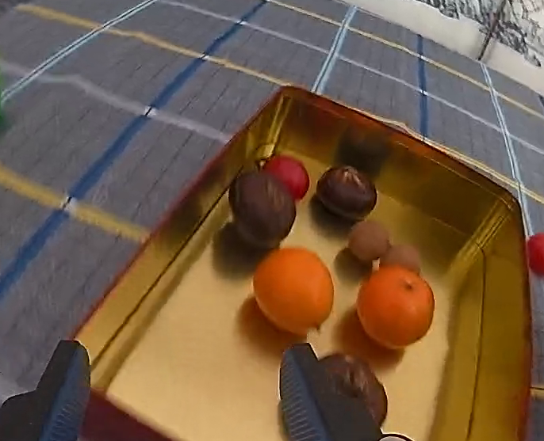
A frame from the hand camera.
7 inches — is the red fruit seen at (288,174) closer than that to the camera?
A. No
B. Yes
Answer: A
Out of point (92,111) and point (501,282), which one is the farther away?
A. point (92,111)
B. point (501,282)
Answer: A
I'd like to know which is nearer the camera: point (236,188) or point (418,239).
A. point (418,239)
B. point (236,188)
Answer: B
